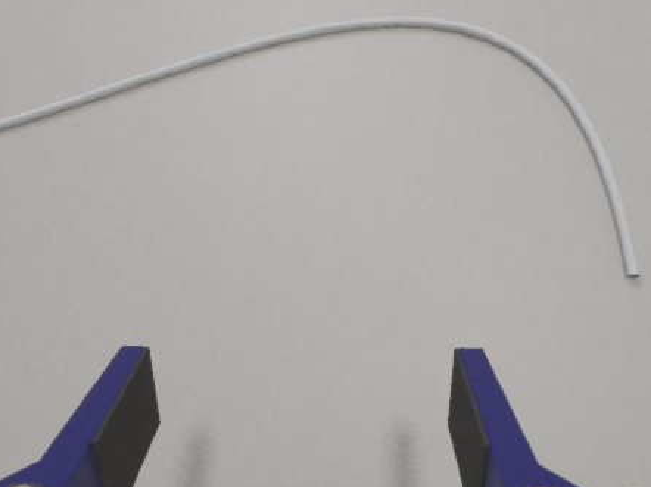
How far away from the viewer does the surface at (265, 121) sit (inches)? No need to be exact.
12
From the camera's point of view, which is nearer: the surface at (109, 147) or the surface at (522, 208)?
surface at (522, 208)
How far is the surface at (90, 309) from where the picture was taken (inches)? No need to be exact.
11
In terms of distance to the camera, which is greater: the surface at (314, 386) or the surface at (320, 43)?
surface at (320, 43)
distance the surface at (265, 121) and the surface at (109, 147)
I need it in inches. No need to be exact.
4
